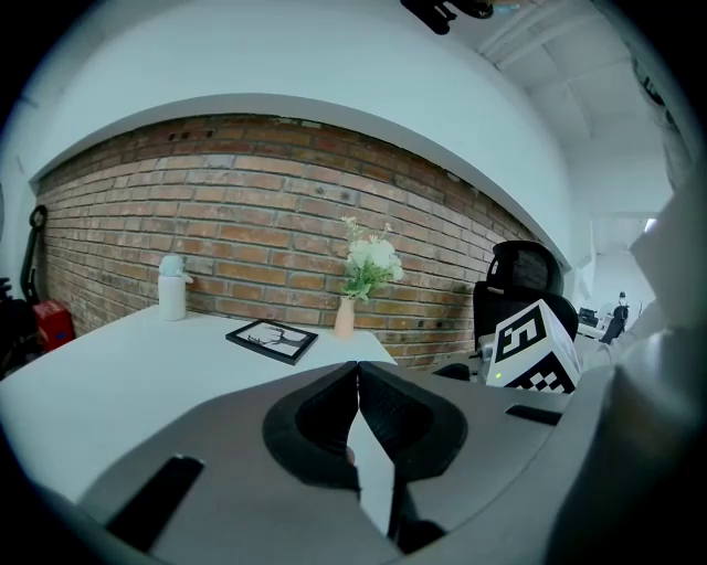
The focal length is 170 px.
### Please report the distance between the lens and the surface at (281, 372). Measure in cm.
29.2 cm

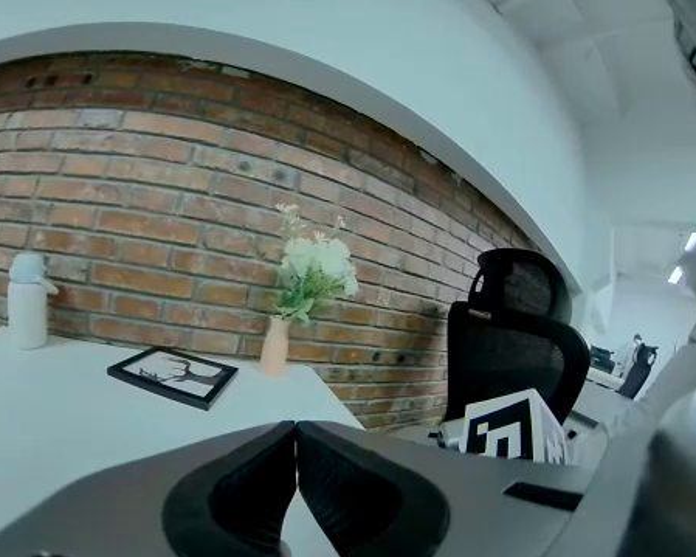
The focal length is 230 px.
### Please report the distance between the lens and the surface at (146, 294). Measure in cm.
37.2 cm

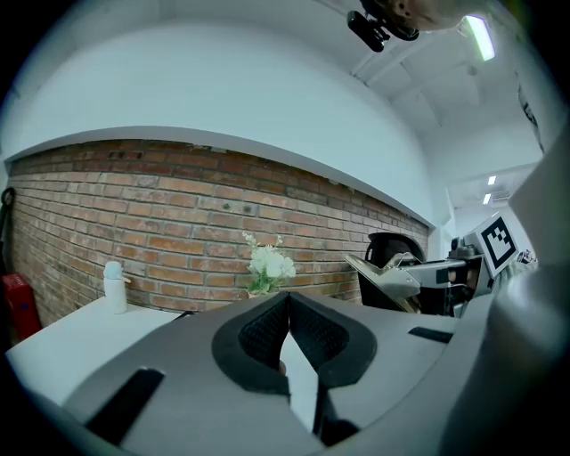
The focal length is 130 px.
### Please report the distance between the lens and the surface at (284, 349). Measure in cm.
32.2 cm

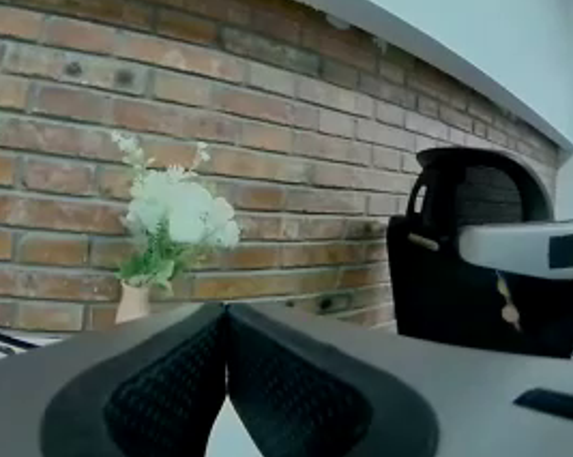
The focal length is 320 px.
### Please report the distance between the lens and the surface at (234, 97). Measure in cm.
55.1 cm

